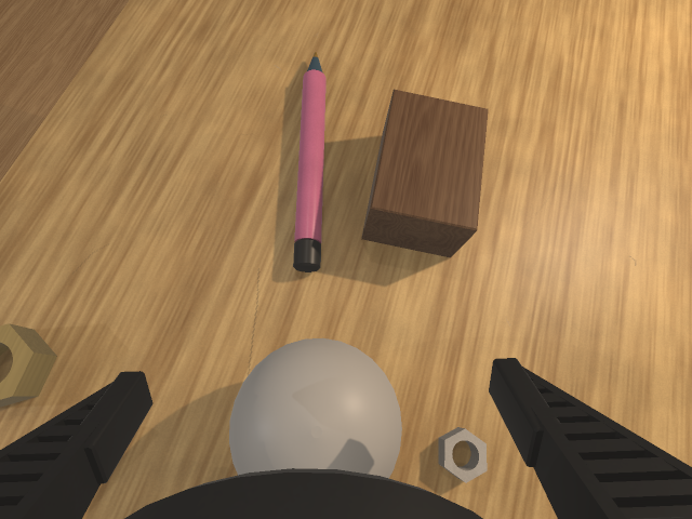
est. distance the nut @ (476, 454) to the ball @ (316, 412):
10 centimetres
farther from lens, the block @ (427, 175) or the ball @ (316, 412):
the block
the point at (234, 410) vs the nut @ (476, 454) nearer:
the point at (234, 410)
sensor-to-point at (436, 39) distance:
27 centimetres
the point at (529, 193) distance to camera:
24 centimetres
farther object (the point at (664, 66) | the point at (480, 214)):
the point at (664, 66)
